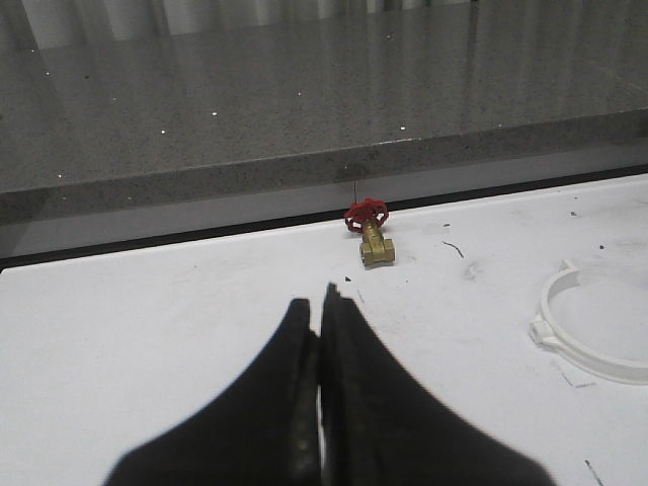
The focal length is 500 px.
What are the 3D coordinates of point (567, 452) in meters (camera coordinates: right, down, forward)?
(0.169, 0.161, 0.349)

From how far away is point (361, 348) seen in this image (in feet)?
0.304

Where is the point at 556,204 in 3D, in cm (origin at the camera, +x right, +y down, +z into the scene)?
(28.0, -2.0, 60.4)

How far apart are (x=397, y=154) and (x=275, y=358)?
504 millimetres

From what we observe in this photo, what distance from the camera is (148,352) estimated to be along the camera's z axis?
0.457m

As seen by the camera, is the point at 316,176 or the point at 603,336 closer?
the point at 603,336

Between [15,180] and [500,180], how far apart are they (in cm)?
56.8

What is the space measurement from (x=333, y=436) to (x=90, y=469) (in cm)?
36.6

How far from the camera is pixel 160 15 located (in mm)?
1052

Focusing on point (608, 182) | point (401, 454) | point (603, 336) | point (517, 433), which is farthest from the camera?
point (608, 182)

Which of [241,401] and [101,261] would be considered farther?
[101,261]

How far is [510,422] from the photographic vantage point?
14.61 inches

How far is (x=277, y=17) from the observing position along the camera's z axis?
1082mm

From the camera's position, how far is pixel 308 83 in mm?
752

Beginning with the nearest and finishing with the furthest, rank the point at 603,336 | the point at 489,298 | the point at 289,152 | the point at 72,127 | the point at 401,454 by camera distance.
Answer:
the point at 401,454
the point at 603,336
the point at 489,298
the point at 289,152
the point at 72,127

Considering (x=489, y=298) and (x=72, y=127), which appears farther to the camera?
(x=72, y=127)

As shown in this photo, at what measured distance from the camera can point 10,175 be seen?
567mm

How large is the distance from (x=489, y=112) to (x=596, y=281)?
0.235 m

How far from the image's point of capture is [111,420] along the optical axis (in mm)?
401

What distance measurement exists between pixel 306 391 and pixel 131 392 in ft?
1.287

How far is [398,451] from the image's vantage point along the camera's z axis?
6.1cm

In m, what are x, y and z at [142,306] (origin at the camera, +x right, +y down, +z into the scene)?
(-0.186, 0.088, 0.509)

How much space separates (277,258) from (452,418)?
493mm
